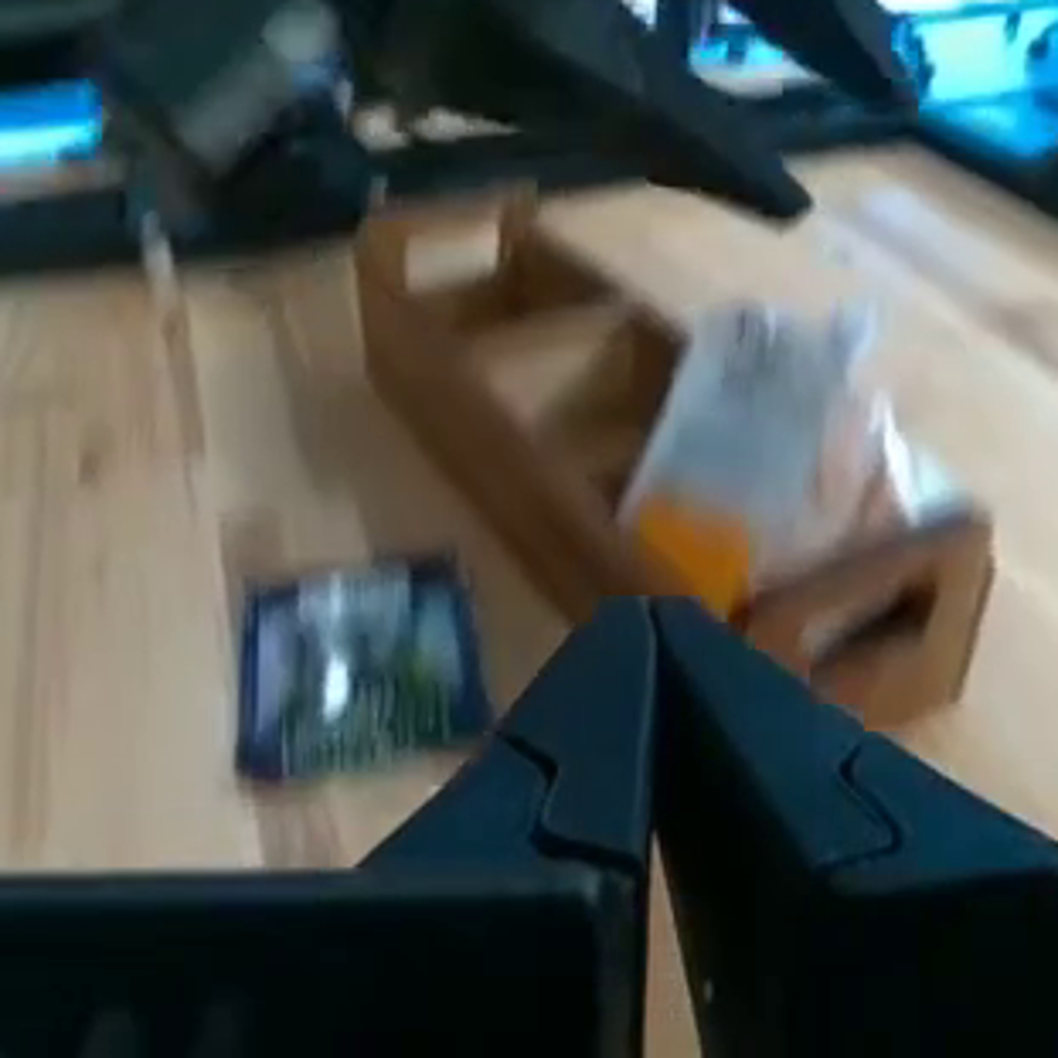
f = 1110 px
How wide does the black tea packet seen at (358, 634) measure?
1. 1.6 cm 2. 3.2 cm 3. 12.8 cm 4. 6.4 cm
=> 4
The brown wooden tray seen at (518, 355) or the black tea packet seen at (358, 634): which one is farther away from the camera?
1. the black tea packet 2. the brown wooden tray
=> 2
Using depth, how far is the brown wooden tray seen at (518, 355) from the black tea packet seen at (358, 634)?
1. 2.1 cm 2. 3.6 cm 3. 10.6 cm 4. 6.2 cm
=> 3
